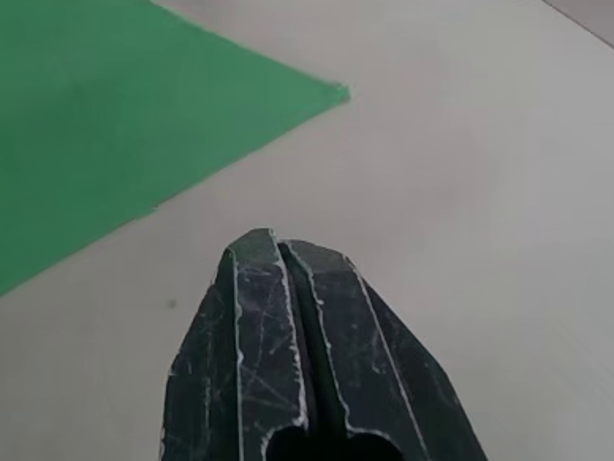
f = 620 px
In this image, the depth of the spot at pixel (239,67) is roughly 17 centimeters.
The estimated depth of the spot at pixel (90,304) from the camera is 13 centimeters.
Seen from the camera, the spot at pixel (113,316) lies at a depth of 13 centimeters.
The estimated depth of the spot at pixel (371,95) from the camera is 18 centimeters.
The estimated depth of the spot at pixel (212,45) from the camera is 17 centimeters.
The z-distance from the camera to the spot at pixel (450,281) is 15 centimeters.
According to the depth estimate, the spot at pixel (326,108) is 17 centimeters from the camera.
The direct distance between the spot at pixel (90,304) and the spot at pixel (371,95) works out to 10 centimeters.
